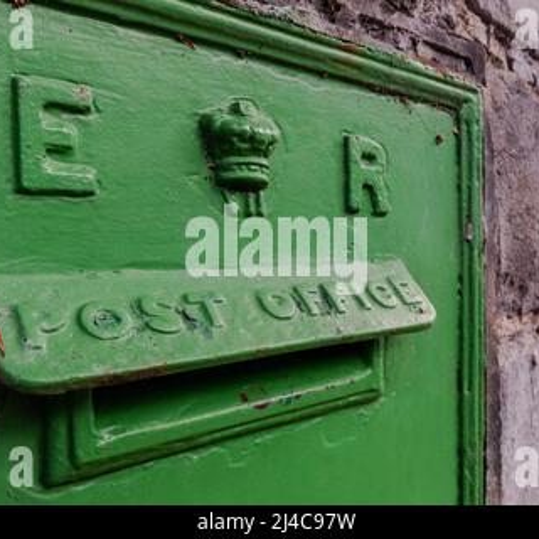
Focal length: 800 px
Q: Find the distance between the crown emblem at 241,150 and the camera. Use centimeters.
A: From the viewpoint of this photo, the crown emblem at 241,150 is 39.9 cm away.
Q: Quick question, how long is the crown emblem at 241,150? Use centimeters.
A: In real life, the crown emblem at 241,150 is about 5.8 cm long.
